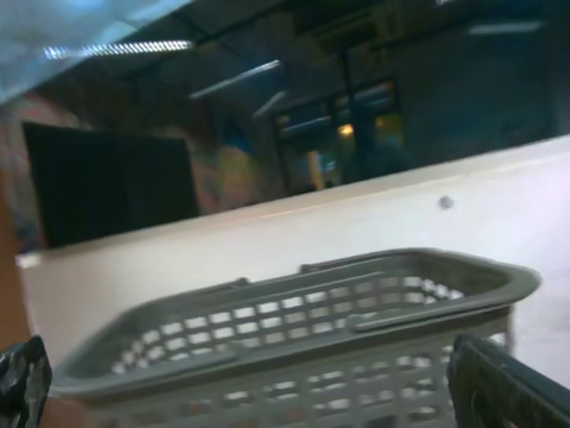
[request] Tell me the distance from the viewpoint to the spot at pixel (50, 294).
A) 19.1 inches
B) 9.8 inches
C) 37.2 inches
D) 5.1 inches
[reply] C) 37.2 inches
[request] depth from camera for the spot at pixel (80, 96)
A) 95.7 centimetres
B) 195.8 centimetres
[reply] A) 95.7 centimetres
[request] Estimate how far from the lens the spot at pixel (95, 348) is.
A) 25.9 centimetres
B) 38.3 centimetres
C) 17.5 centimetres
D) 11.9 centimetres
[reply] B) 38.3 centimetres
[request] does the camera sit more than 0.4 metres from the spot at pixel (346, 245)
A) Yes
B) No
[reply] A) Yes
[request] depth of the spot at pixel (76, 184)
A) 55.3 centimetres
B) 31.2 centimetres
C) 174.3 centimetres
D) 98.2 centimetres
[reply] D) 98.2 centimetres
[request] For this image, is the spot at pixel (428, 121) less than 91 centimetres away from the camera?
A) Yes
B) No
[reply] A) Yes
